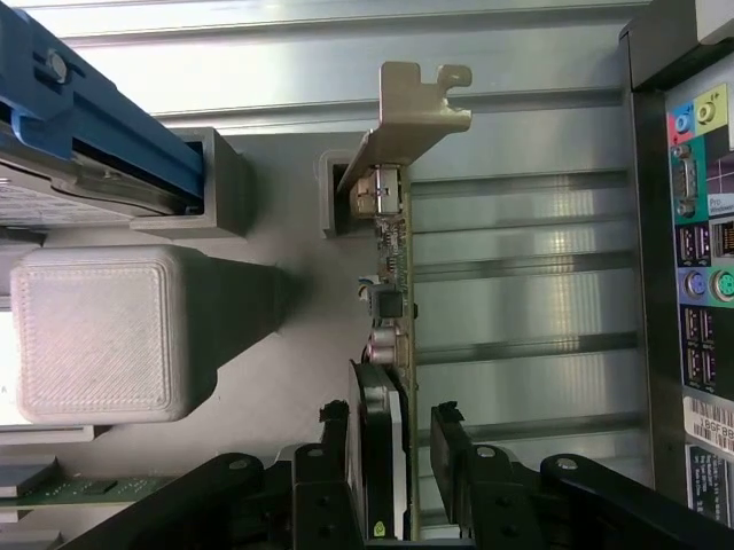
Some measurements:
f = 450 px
<question>What's the distance from my viewpoint to the silver end bracket near column 413, row 109? Round it. Answer in a sentence.</question>
<answer>The distance between the lens and the silver end bracket near column 413, row 109 is 0.09 meters.</answer>
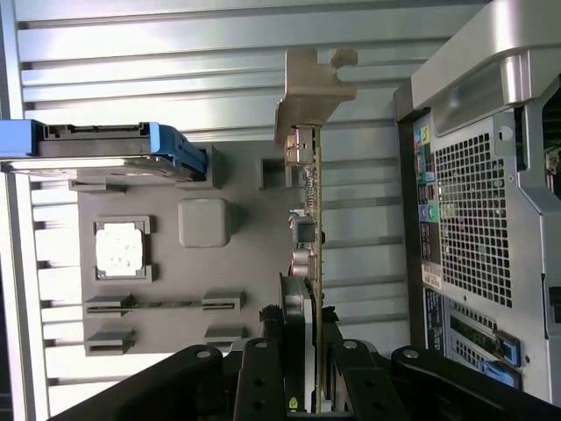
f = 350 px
<question>What's the distance from my viewpoint to the point at column 174, row 259? Round it. Answer in a sentence.</question>
<answer>The distance between the lens and the point at column 174, row 259 is 0.34 meters.</answer>
